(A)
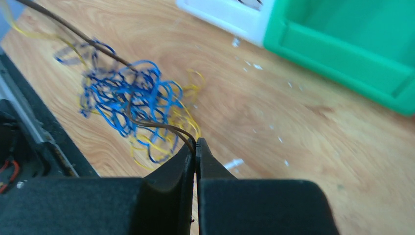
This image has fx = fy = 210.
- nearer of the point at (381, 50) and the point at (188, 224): The point at (188, 224)
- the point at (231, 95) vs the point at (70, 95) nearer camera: The point at (231, 95)
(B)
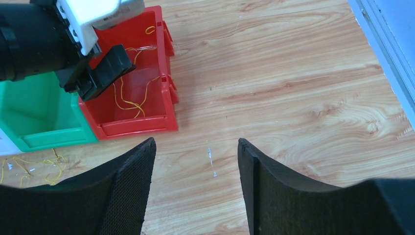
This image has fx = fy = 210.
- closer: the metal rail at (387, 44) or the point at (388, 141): The point at (388, 141)
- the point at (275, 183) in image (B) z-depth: 7 centimeters
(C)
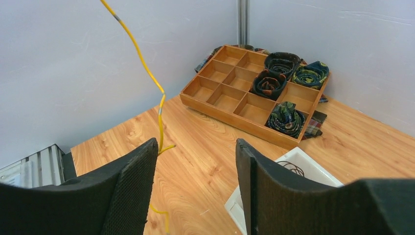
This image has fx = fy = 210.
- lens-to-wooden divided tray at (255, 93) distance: 57 centimeters
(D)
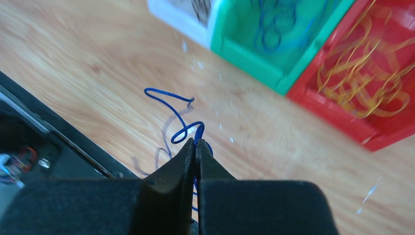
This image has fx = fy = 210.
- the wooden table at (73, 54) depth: 42 centimeters
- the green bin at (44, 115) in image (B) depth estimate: 35 centimeters
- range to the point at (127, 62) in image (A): 29 centimeters
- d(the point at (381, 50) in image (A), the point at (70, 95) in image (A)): 39 centimeters
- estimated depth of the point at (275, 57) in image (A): 22 centimeters
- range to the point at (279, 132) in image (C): 49 centimeters
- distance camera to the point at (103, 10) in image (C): 52 centimeters
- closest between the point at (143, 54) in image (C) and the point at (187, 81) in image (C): The point at (143, 54) in image (C)
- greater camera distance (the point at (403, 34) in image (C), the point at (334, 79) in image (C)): The point at (334, 79) in image (C)
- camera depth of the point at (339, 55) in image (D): 29 centimeters
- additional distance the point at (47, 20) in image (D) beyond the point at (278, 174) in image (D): 14 centimeters
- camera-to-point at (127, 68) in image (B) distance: 21 centimeters
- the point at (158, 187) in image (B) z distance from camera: 31 centimeters
